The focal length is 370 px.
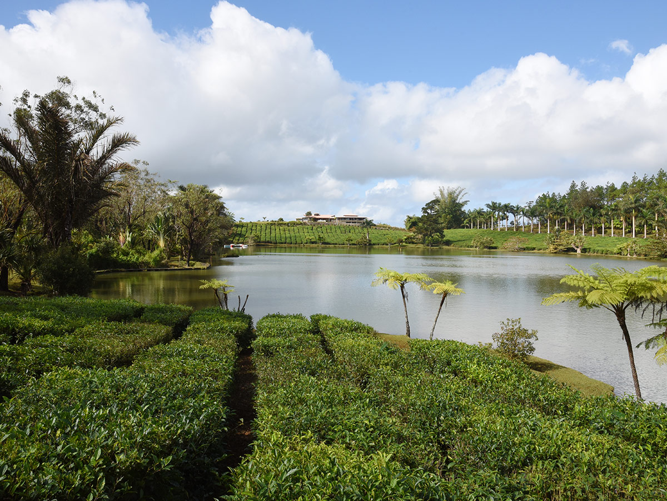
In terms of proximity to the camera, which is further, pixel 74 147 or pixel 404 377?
pixel 74 147

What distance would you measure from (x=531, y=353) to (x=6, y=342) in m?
13.7

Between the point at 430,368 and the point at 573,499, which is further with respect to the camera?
the point at 430,368

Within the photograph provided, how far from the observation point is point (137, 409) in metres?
4.57

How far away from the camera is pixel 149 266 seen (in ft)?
130

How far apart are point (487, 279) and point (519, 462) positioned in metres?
31.7

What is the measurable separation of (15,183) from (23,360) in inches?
598

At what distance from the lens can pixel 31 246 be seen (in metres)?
17.9

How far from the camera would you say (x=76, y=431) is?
11.8ft

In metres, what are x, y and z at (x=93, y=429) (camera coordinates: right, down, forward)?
(-2.32, 1.73, 3.63)

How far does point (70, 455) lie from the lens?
3.17 m

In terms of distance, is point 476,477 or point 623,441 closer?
point 476,477

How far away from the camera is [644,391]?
409 inches

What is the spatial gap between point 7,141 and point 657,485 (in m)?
22.8

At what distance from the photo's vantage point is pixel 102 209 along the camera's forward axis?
4031cm

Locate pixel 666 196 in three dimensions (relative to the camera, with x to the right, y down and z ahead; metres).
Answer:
(65.96, -10.73, 74.06)

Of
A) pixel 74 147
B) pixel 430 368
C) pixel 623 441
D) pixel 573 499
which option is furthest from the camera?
pixel 74 147

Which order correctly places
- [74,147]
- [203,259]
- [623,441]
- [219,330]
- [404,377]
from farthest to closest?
1. [203,259]
2. [74,147]
3. [219,330]
4. [404,377]
5. [623,441]

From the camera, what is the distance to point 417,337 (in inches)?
624

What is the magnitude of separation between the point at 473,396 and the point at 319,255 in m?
63.9

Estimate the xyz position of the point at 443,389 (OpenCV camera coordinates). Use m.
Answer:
(1.84, 2.31, 6.24)

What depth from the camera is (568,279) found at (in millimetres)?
9859

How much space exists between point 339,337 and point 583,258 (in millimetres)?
70113
